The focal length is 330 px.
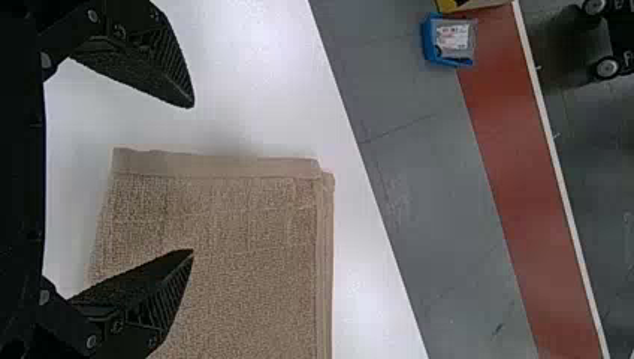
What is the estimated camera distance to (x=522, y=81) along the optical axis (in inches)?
85.71

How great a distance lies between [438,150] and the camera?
1.632 metres

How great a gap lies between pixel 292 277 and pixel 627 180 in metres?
4.208

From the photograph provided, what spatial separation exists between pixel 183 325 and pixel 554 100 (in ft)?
9.755

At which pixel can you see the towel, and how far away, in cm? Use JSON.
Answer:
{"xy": [225, 225], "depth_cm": 23.4}

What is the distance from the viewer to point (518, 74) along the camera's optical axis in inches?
84.73

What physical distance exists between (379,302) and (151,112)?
25.1cm

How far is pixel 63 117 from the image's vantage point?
0.190 m

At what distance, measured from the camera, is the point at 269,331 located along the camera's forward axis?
245 mm

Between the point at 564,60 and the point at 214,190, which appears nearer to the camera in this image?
the point at 214,190

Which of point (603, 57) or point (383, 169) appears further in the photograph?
point (603, 57)

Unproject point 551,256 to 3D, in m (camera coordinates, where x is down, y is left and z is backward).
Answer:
(0.535, -1.595, -2.187)

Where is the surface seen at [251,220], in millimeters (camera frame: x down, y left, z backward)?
(32, 49, -245)

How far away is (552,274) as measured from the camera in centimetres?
217.3

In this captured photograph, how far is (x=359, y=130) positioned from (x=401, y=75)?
39.9 centimetres

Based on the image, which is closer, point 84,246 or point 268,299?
point 84,246

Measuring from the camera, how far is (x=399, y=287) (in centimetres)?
32.1

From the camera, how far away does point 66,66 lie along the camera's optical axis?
0.193m
